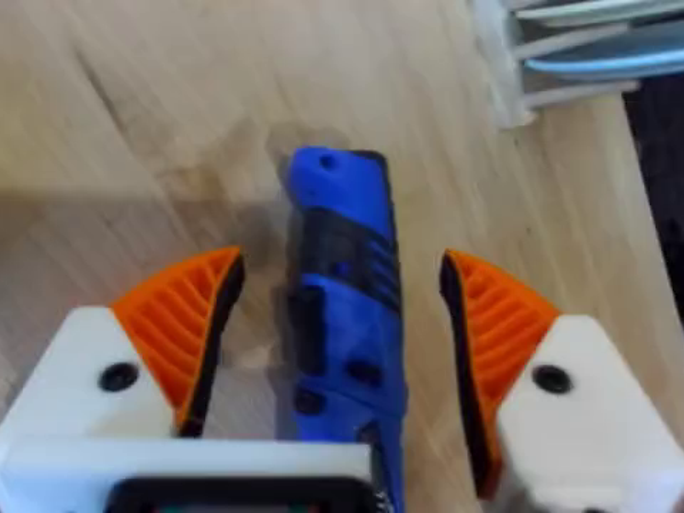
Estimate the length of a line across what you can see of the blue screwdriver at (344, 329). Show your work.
Physical size ~ 4.4 cm
Endpoints: (291, 332), (400, 327)
Size in the image = sqrt((400 - 291)**2 + (332 - 327)**2) = 109 px
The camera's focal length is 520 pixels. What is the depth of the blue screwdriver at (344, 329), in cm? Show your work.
Depth = focal length * physical size / size in the image = 520 * 4.4 / 109 = 21.0 cm
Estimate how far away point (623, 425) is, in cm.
11.5
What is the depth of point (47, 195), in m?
0.177
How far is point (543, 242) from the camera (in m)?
0.341
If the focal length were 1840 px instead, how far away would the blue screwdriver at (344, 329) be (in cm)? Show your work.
Depth = focal length * physical size / size in the image = 1840 * 4.4 / 109 = 74.3 cm
